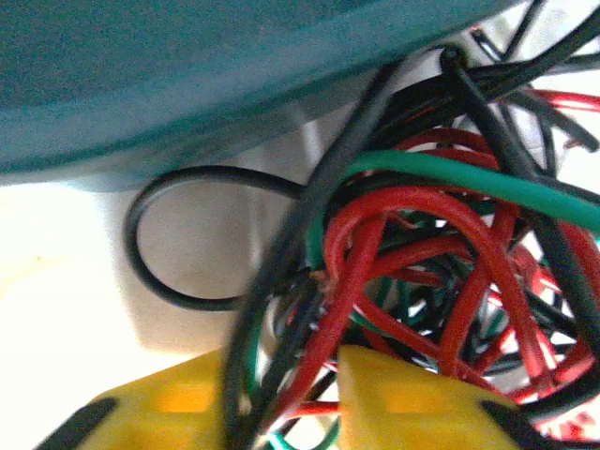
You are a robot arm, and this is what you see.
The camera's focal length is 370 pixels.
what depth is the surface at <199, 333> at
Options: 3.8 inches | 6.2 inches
3.8 inches
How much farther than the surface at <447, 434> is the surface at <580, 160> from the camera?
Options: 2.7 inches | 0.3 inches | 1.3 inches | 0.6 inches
2.7 inches
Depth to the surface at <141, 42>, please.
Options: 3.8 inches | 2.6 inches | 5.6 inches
3.8 inches
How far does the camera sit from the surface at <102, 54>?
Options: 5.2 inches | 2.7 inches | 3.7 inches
3.7 inches
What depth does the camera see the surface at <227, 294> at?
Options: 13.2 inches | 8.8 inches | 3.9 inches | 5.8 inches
3.9 inches
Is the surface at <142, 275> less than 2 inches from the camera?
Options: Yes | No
No
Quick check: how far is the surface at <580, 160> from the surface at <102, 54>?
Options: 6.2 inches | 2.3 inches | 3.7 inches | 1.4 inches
6.2 inches
